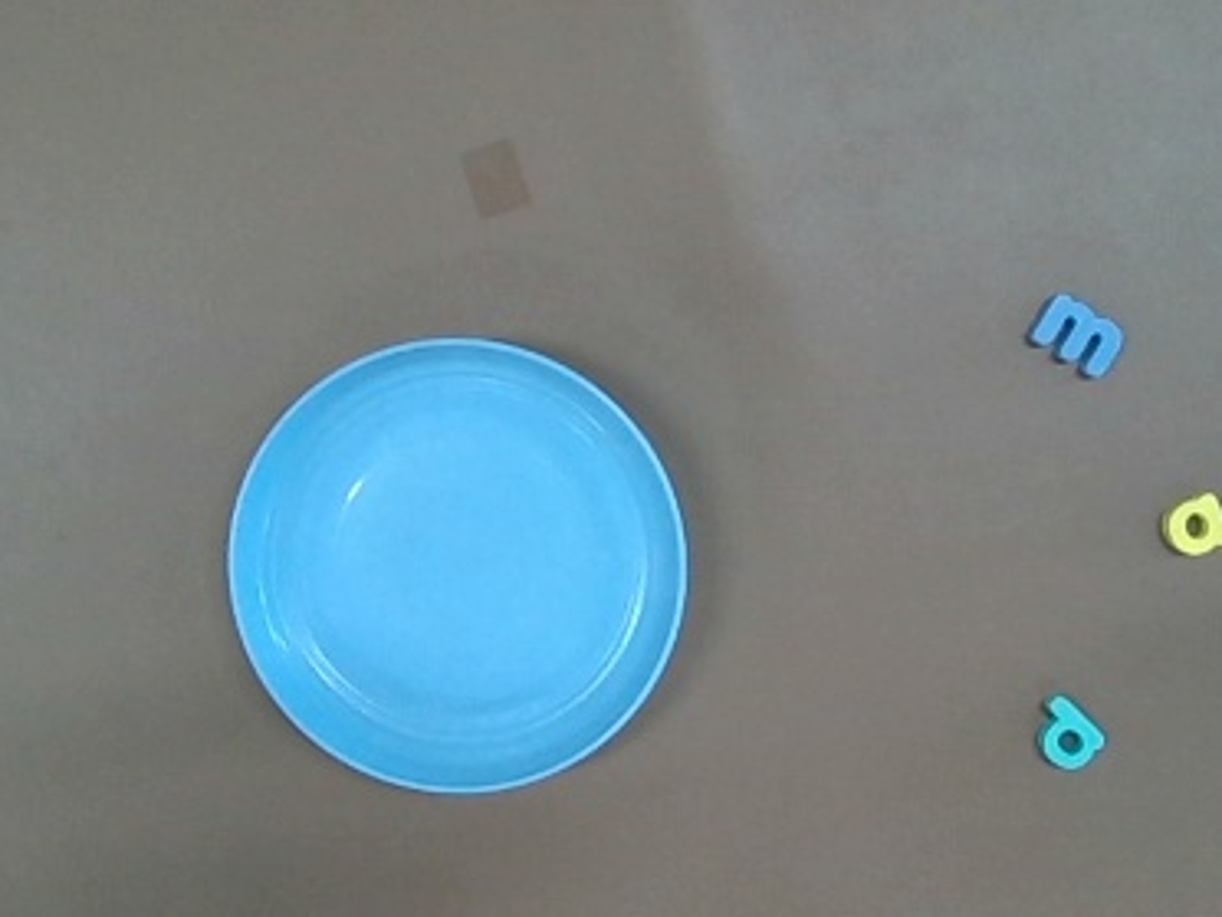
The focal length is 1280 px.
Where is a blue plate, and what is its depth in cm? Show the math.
Location: (454, 560)
Opposite edges: (231, 565), (684, 565)
Size in pixels = 684 - 231 = 453 px
Physical size ≈ 19.7 cm
Distance from the camera = focal length × physical size / size in pixels = 1280 × 19.7 / 453 = 55.7 cm
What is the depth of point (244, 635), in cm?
55.2
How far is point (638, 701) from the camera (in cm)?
55.6
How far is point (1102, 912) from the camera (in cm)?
58.8
